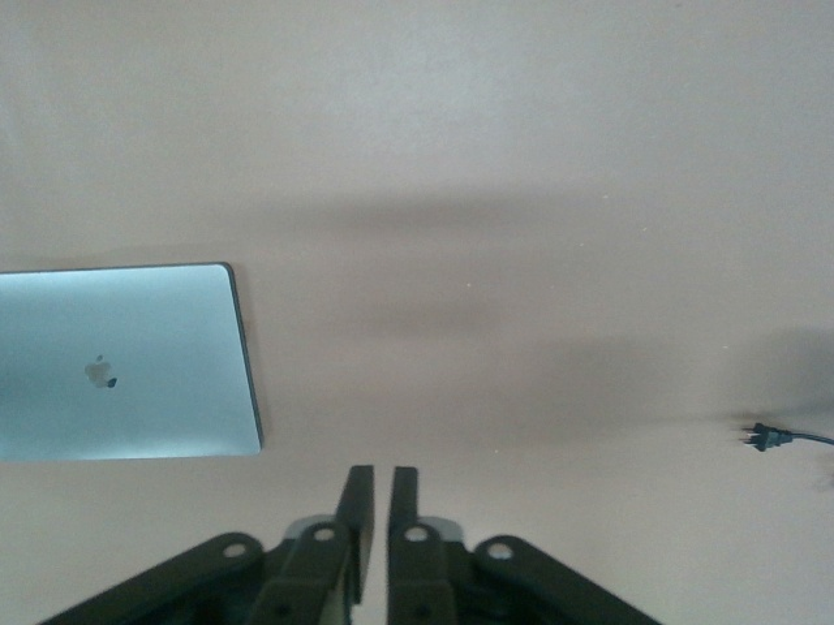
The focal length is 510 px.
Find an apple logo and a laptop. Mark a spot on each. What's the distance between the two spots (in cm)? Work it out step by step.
Apple logo: pixel (97, 370), depth ≈ 51.3 cm
Laptop: pixel (125, 365), depth ≈ 51.0 cm
Difference in the image plane ≈ 3.2 cm
Depth difference = 51.3 − 51.0 = 0.3 cm
Straight-line distance = √(difference in the image plane² + depth difference²) = √(3.2² + 0.3²) = 3.2 cm
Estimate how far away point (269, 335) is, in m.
0.508
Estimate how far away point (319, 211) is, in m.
0.466
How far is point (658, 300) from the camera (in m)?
0.489
